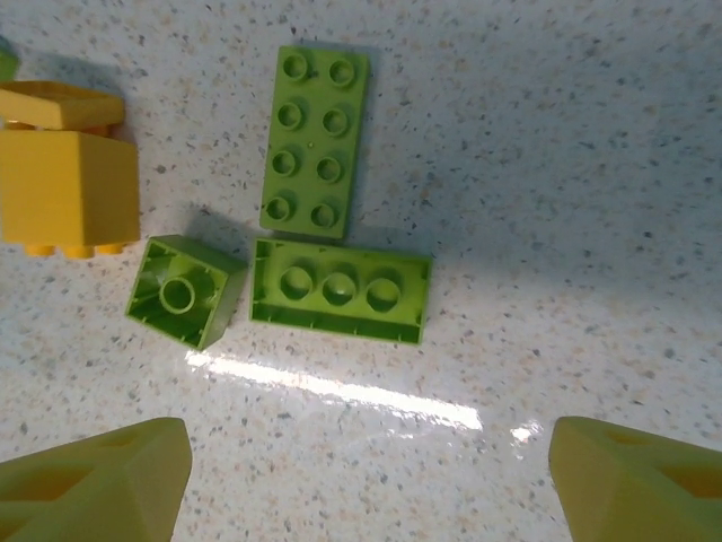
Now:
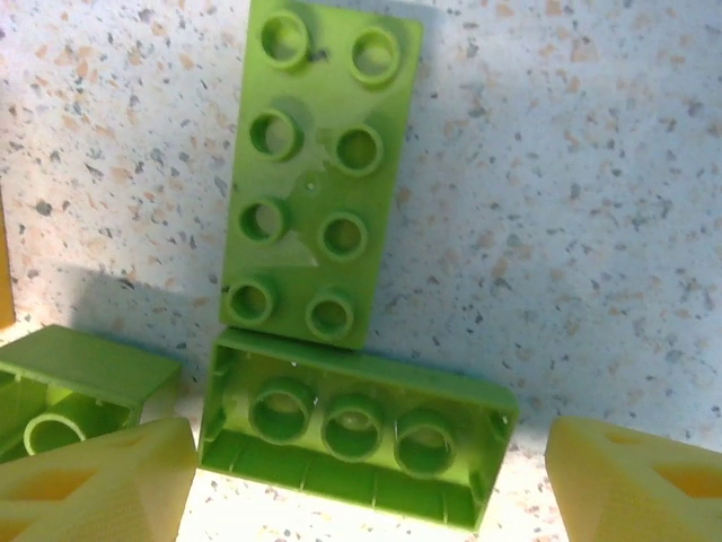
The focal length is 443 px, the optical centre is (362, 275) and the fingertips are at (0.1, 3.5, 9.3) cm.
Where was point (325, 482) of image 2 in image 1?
[326, 324]
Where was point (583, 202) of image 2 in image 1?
[470, 151]
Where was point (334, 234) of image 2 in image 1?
[323, 169]
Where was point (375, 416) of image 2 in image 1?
[351, 277]
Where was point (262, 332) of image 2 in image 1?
[284, 231]
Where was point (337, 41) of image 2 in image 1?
[322, 66]
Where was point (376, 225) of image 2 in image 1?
[346, 163]
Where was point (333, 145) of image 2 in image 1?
[321, 120]
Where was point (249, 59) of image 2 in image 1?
[277, 78]
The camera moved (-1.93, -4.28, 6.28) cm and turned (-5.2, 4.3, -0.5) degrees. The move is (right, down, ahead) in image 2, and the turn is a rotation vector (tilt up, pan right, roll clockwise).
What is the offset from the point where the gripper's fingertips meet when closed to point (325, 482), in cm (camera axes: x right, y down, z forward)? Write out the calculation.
In image 1: (326, 324)
Lens distortion: small
Without the rotation = (326, 324) rotated by (5.2, -4.3, 0.5) degrees = (292, 283)
Disparity in y = 283 − 482 = -199 px
Pixels from centre = 283 − 275 = 8 px
Depth = (focal length × move down − pixels from centre × move ahead) ÷ disparity = (443 × (-4.28) − 8 × 6.28) ÷ (-199) = (-1896.04 − 50.24) ÷ (-199) = -1946.28 ÷ (-199) = 9.8 cm
Right of the camera = (x − centre x) × depth ÷ focal length = (325 − 362) × 9.8 ÷ 443 = -0.8 cm
Down from the camera = (y − centre y) × depth ÷ focal length = (482 − 275) × 9.8 ÷ 443 = 4.6 cm
Offset = (right, down, depth) − fingertips = (-0.8, 4.6, 9.8) − (0.1, 3.5, 9.3) = (-0.9, 1.1, 0.5) cm
If I closed now, would that point be between the fingertips? maybe
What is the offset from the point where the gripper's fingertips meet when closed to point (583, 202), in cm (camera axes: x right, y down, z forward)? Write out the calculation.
In image 1: (470, 151)
Lens distortion: small
Without the rotation = (470, 151) rotated by (5.2, -4.3, 0.5) degrees = (439, 110)
Disparity in x = 439 − 583 = -144 px
Pixels from centre = 439 − 362 = 77 px
Depth = (focal length × move right − pixels from centre × move ahead) ÷ disparity = (443 × (-1.93) − 77 × 6.28) ÷ (-144) = (-854.99 − 483.56) ÷ (-144) = -1338.55 ÷ (-144) = 9.3 cm
Right of the camera = (x − centre x) × depth ÷ focal length = (583 − 362) × 9.3 ÷ 443 = 4.6 cm
Down from the camera = (y − centre y) × depth ÷ focal length = (202 − 275) × 9.3 ÷ 443 = -1.5 cm
Offset = (right, down, depth) − fingertips = (4.6, -1.5, 9.3) − (0.1, 3.5, 9.3) = (4.5, -5.0, 0.0) cm
If I closed now, would that point be between the fingertips? no
